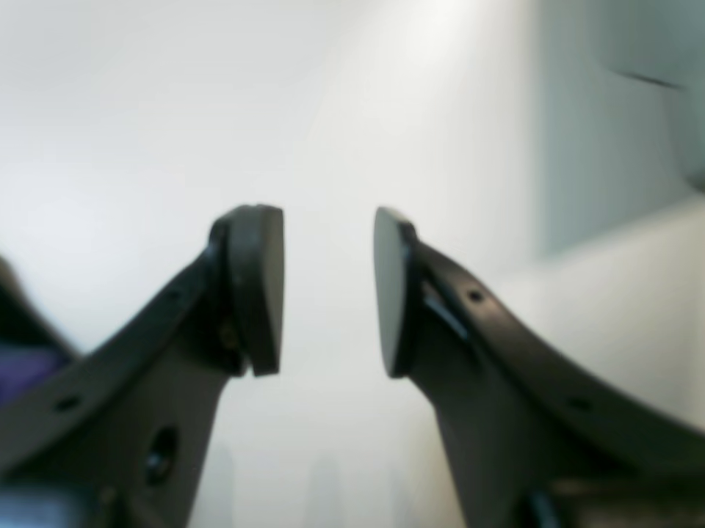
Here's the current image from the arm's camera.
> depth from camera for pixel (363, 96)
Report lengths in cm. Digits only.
28.7
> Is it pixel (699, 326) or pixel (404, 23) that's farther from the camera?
pixel (404, 23)
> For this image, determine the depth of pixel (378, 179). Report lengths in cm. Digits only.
26.4
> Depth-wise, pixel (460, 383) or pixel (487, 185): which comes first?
pixel (460, 383)
